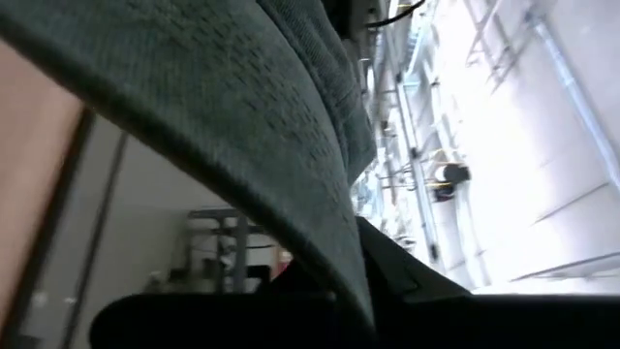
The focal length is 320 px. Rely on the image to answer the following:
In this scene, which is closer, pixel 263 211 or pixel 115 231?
pixel 263 211

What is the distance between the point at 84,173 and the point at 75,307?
699mm

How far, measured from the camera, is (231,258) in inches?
113.85

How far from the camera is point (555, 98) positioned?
2897 mm

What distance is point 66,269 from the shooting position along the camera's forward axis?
4.992 feet

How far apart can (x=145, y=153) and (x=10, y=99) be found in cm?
203.9

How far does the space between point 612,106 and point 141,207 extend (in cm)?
362.4

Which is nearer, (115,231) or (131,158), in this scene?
(115,231)

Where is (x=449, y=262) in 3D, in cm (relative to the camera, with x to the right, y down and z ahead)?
(187.0, 116.0, 416.6)

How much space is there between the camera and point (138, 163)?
2.202 metres

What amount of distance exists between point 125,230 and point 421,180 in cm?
391.1

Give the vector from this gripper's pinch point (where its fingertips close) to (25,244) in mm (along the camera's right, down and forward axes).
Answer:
(-426, 81, 337)

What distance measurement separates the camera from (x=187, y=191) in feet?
9.744

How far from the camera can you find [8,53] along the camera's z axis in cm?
44.2

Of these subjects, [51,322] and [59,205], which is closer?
[59,205]

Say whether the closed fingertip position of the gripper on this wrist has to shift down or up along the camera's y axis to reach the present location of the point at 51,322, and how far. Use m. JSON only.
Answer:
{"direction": "down", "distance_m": 0.661}

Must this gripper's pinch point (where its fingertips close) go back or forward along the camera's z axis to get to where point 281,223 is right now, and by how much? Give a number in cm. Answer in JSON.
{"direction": "back", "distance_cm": 5.0}

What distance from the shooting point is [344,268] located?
0.066 metres

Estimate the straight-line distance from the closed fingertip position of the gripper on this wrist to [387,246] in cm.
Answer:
3.1

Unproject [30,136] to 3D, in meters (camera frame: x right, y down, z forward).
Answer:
(-0.425, -0.060, 0.465)

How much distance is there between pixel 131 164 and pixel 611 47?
12.162 ft

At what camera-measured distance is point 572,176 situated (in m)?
2.715

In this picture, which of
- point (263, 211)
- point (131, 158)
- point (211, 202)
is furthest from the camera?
point (211, 202)

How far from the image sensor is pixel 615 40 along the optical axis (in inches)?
93.53

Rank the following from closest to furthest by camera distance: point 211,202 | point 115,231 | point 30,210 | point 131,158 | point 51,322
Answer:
point 30,210 < point 51,322 < point 115,231 < point 131,158 < point 211,202

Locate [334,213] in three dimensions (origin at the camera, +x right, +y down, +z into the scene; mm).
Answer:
(6, 9, 73)
